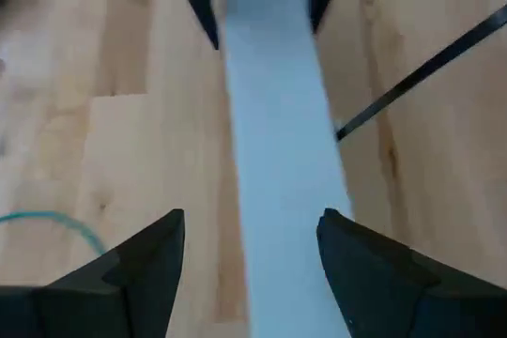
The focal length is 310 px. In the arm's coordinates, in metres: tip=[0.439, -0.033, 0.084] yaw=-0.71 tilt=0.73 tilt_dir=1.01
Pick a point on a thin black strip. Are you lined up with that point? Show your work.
Thin black strip: pixel (424, 73)
Spot straight below the gripper: (257, 253)
Error right in the picture ~ 0.126 m
Error up in the picture ~ 0.122 m
Picture right, in the arm's axes = (cos(yaw), sin(yaw)) = (cos(-0.71), sin(-0.71)) = (0.758, -0.652)
Picture up, in the arm's axes = (-sin(yaw), cos(yaw)) = (0.652, 0.758)
Move = error right * picture right + error up * picture up = 0.126 * (0.758, -0.652) + 0.122 * (0.652, 0.758) = (0.175, 0.010) m
Goal = tip + move = (0.439, -0.033) + (0.175, 0.010) = (0.614, -0.023) m
Distance to move = sqrt(0.175**2 + 0.010**2) = 0.175 m
Lined up (within 0.02 m)? 0.175 >= 0.02, so no
